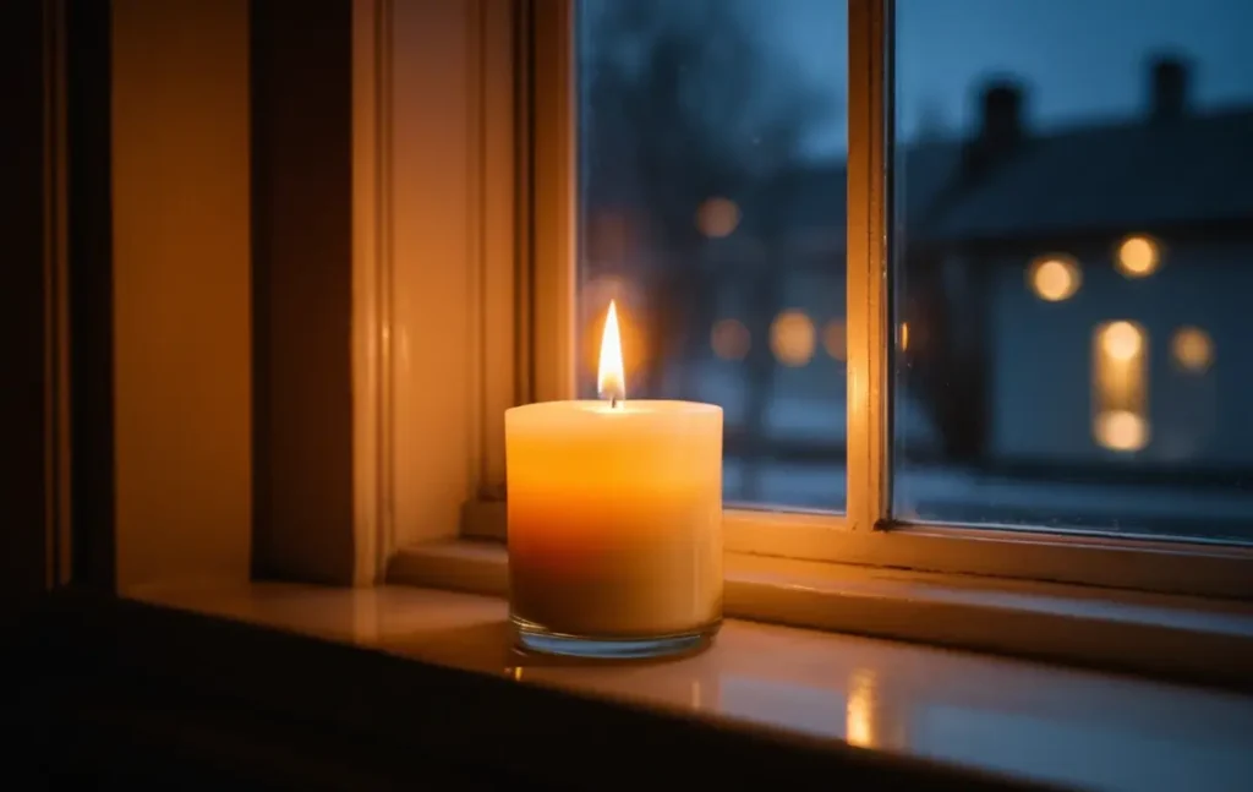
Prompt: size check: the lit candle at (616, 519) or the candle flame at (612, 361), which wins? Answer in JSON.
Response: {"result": "lit candle"}

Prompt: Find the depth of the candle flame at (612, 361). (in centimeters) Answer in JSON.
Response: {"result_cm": 60.6}

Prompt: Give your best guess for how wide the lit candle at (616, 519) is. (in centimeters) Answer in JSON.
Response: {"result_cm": 7.2}

